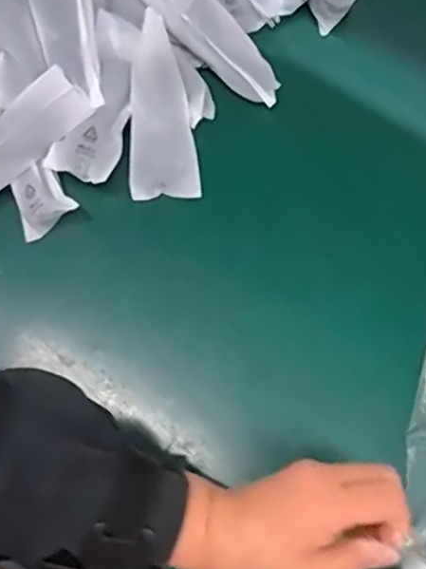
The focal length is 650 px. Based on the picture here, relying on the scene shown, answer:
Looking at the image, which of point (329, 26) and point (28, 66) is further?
point (329, 26)

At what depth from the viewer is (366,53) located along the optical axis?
0.634m

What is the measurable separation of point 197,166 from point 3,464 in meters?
0.328

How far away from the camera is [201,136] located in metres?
0.593

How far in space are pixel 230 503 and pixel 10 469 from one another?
0.126m

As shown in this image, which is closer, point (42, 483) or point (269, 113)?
point (42, 483)

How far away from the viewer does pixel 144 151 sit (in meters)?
0.567

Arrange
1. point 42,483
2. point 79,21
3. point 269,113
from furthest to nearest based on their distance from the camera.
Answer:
1. point 269,113
2. point 79,21
3. point 42,483

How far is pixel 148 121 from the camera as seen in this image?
0.566 m

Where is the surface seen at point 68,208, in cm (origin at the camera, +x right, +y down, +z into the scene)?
(-12.3, -6.5, 56.6)

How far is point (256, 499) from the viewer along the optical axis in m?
0.380

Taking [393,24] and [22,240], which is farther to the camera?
[393,24]

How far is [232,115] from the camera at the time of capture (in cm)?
60.4

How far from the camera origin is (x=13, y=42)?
55.0 centimetres

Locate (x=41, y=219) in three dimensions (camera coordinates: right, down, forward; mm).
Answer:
(-147, -55, 566)

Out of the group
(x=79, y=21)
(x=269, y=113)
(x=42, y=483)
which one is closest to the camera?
(x=42, y=483)

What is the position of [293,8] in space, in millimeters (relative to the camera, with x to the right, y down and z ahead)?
(78, -266, 619)

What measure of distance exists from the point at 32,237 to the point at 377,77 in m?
0.362

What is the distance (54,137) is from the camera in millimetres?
549

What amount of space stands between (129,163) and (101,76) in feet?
0.261

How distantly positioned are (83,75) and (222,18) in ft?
0.428

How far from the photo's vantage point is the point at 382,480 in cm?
37.1

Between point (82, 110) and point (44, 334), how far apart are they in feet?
0.663
